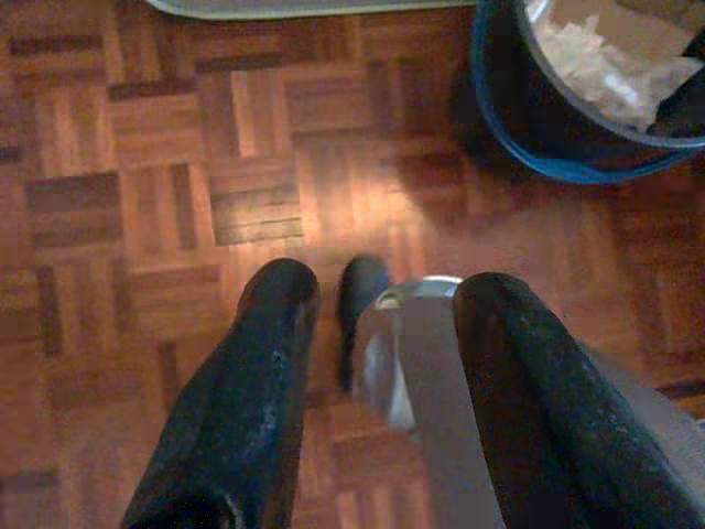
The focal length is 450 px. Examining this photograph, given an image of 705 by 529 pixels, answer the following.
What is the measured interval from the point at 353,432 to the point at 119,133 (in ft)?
1.71

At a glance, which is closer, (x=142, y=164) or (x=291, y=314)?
(x=291, y=314)

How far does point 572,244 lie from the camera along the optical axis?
2.152ft

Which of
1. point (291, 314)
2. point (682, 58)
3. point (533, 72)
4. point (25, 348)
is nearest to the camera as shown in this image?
point (291, 314)

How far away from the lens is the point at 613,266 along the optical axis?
0.66 metres

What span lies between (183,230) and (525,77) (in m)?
0.46

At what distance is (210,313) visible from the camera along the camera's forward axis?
2.024 feet

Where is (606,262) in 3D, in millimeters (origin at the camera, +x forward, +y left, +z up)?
(661, -374, 4)

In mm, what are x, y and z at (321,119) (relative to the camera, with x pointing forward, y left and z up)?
(628, 47, 205)

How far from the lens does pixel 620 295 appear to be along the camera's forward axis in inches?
26.11

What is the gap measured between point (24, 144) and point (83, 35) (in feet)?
0.55

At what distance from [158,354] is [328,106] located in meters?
0.41

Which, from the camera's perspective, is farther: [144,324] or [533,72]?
[144,324]

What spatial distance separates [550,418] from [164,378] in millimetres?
632

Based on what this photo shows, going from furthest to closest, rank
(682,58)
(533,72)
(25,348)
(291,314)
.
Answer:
(25,348), (682,58), (533,72), (291,314)

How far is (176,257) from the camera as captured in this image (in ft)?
2.01

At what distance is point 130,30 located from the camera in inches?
23.84

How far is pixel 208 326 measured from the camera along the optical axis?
61.6 cm

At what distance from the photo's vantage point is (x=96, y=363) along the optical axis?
0.60 m

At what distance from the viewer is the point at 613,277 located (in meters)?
0.66

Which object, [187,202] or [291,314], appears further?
[187,202]

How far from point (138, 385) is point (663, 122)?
0.73m

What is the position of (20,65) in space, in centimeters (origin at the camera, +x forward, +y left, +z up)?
(59.8, 44.7, 26.8)
